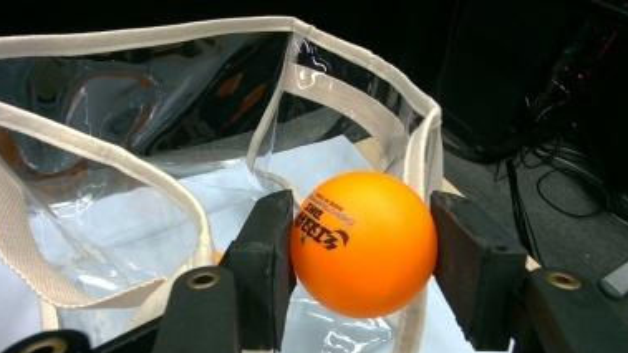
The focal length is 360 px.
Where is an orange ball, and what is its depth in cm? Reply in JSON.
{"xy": [363, 244], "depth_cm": 8.5}
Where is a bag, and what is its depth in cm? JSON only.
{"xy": [158, 123], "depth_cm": 27.4}
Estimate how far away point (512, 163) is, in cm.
153.8
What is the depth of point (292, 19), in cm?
28.8
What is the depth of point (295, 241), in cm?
9.2
